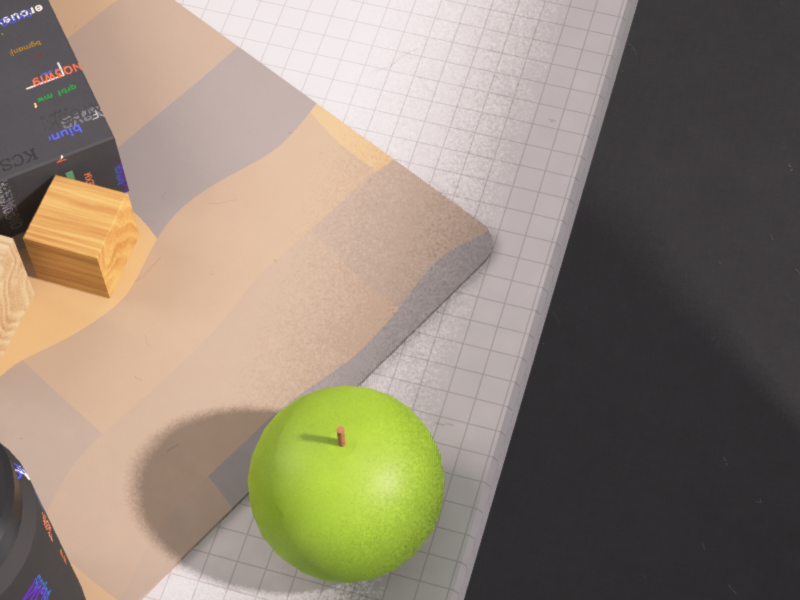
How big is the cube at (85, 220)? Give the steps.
Physical size ≈ 4.1 cm
Edge pixels: (67, 286), (95, 185)
Apparent size = sqrt((95 - 67)^2 + (286 - 185)^2) = 105 px
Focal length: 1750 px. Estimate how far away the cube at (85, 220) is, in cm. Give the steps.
Distance = focal length * physical size / apparent size = 1750 * 4.1 / 105 = 68.3 cm
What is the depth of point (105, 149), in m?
0.661
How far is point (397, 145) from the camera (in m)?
0.700
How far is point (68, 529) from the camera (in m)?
0.616
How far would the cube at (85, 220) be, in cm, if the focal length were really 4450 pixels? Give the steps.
Distance = focal length * physical size / apparent size = 4450 * 4.1 / 105 = 173.8 cm
